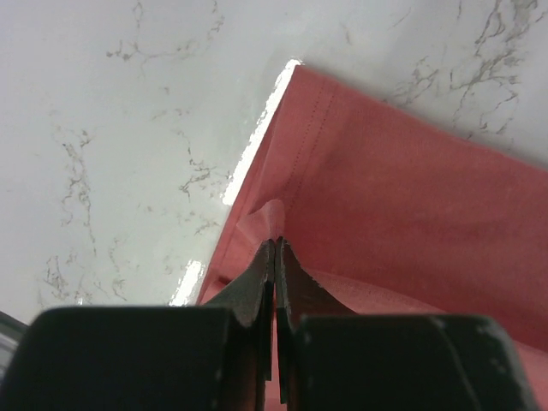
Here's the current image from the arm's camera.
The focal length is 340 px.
Range to the spot at pixel [38, 144] (mm)?

approx. 215 millimeters

Need depth of the spot at pixel [244, 197] from the camera. Measure in mm.

approx. 201 millimeters

What's the distance from my viewpoint to the spot at pixel [446, 281] (mm)?

approx. 192 millimeters

Which would the camera see as farther away: the spot at pixel [50, 278] or the spot at pixel [116, 38]?

the spot at pixel [50, 278]

I'm wondering how far the spot at pixel [38, 144] is from the spot at pixel [519, 303]. Measure in mm.

approx. 310 millimeters

What distance is the spot at pixel [519, 303] from the camera at (mm)?

approx. 189 millimeters

Let me know the depth of the spot at pixel [325, 89]. Measure in mm.

approx. 170 millimeters

